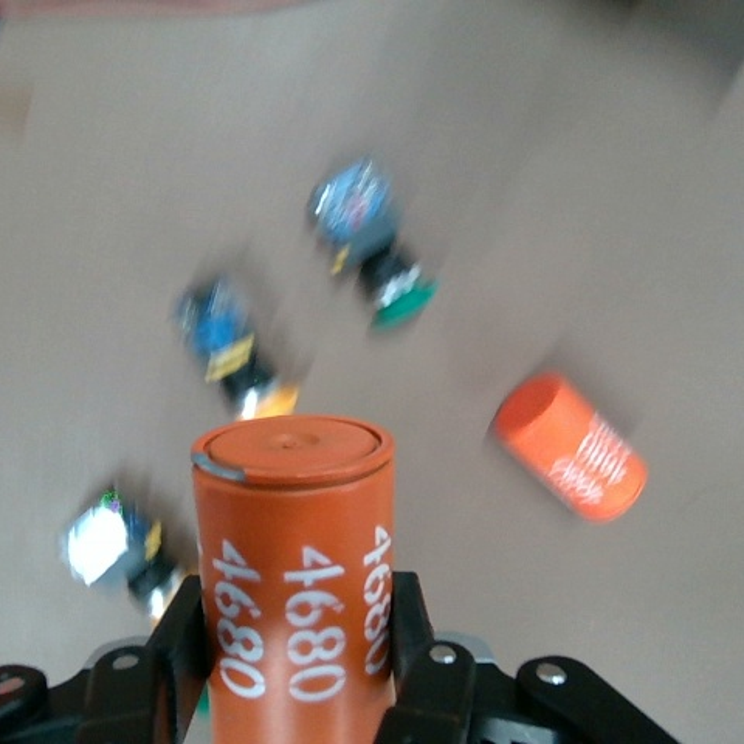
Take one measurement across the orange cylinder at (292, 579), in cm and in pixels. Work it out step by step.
Actual size ≈ 4.1 cm
Opposite edges: (202, 579), (391, 579)
Apparent size = 391 - 202 = 189 px
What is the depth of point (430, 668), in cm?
11.1
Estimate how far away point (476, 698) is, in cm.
10.8
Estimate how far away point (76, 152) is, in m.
0.300
